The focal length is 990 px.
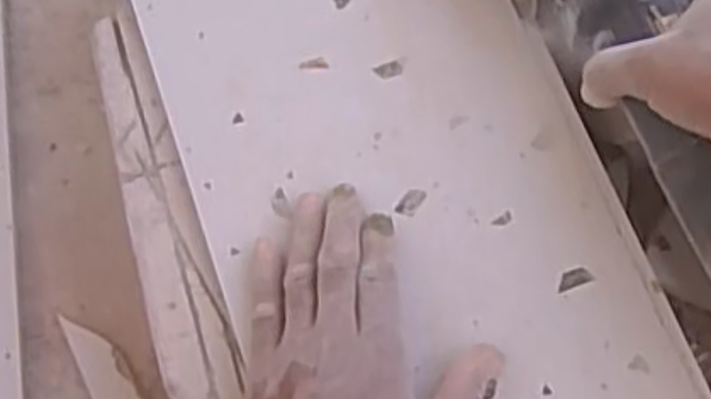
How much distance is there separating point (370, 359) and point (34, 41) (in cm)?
35.4

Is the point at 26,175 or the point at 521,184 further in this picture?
the point at 26,175

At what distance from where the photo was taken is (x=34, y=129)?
643mm

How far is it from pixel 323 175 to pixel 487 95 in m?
0.098

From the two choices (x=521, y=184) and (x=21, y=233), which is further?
(x=21, y=233)

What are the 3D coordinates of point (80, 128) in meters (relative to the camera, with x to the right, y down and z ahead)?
(-0.177, -0.046, 0.649)

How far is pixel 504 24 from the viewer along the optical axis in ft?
1.756

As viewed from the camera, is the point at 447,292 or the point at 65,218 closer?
the point at 447,292

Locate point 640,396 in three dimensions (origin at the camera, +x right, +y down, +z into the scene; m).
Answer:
(0.136, 0.094, 0.468)

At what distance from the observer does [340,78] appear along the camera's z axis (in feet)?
1.746

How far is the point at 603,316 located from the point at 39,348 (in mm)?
328

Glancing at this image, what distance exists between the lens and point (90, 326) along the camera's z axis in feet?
1.970

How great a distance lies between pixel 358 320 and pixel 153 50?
0.197m

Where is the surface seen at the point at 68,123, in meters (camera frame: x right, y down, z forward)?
(-0.185, -0.049, 0.649)

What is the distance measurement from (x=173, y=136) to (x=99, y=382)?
0.160 m

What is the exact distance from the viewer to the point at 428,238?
499 millimetres

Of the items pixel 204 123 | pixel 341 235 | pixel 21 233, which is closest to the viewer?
pixel 341 235

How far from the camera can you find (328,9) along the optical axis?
545mm

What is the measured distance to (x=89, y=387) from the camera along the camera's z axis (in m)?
0.588

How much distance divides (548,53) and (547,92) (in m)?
0.023

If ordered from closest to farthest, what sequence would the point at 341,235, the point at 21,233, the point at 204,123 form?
the point at 341,235, the point at 204,123, the point at 21,233

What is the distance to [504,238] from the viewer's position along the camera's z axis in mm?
499

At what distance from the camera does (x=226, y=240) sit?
50.7 centimetres
